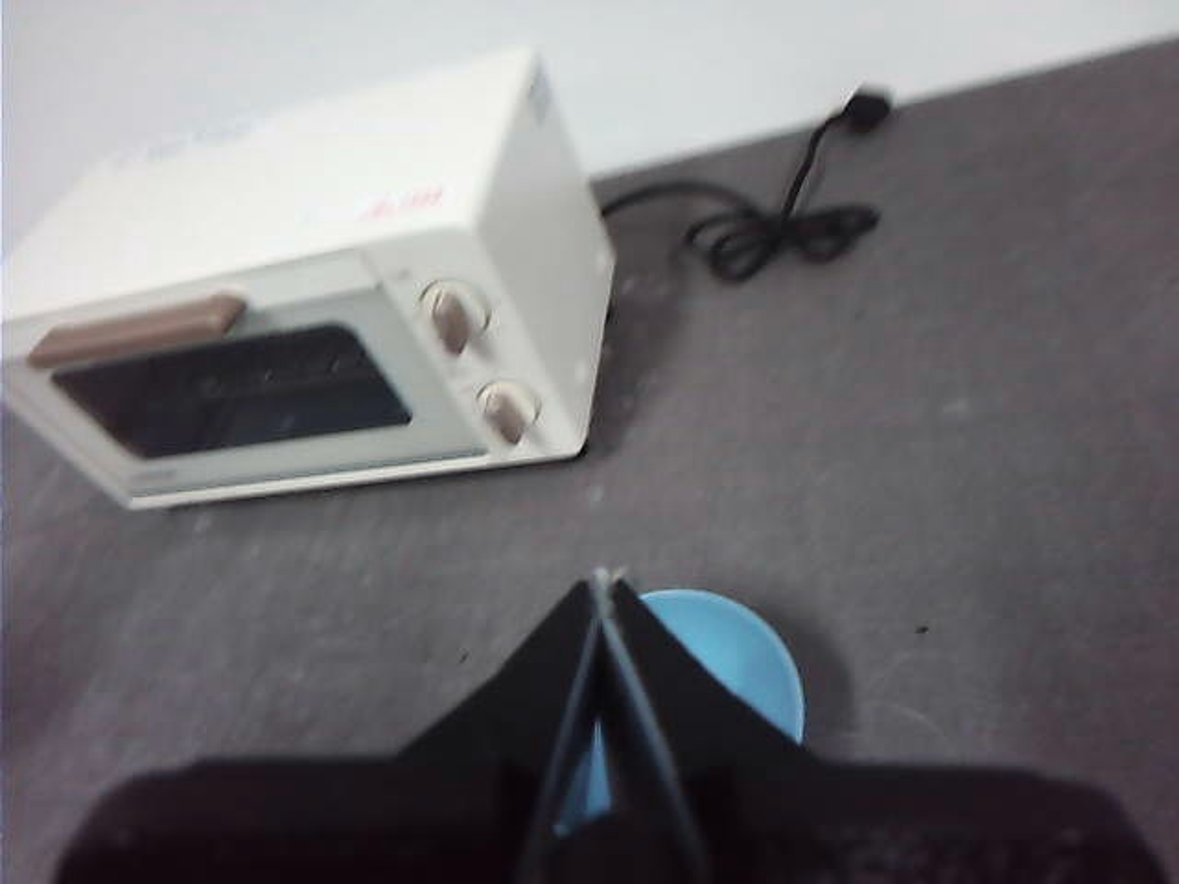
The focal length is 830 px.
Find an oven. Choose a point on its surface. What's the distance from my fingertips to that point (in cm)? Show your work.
Where the fingertips would meet: pixel (603, 599), depth ≈ 13.4 cm
Oven: pixel (297, 297), depth ≈ 44.8 cm
Forward = object depth - fingertip depth = 44.8 - 13.4 = 31.4 cm
Right of the fingertips ≈ -16.5 cm
Down from the fingertips ≈ -10.2 cm
Distance = √(forward² + right² + down²) = √(31.4² + (-16.5)² + (-10.2)²) = 36.9 cm
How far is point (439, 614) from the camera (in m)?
0.50
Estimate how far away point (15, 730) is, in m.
0.54
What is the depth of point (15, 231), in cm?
91.1
